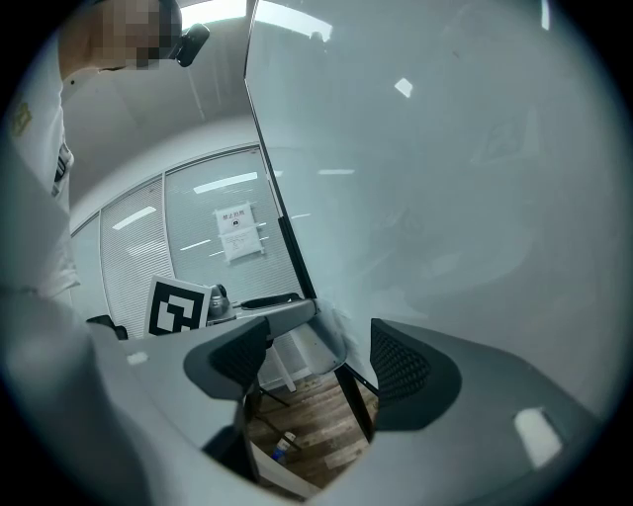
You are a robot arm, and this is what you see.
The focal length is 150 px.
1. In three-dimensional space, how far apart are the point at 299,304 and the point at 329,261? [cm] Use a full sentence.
The point at 299,304 and the point at 329,261 are 6.4 centimeters apart.
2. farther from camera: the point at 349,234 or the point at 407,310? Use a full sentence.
Between the point at 407,310 and the point at 349,234, the one that lies farther from the camera is the point at 349,234.
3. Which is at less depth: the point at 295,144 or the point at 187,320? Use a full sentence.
In the depth comparison of the point at 295,144 and the point at 187,320, the closer one is the point at 187,320.
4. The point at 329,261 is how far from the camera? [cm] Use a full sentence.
Seen from the camera, the point at 329,261 lies at a depth of 18.6 centimeters.
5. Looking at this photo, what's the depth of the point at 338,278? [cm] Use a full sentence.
Measured from the camera, the point at 338,278 is 17.7 centimeters away.
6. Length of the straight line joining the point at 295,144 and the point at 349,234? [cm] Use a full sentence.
The direct distance between the point at 295,144 and the point at 349,234 works out to 13.8 centimeters.
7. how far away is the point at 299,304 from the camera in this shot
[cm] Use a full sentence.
From the lens, the point at 299,304 is about 16.7 centimeters away.
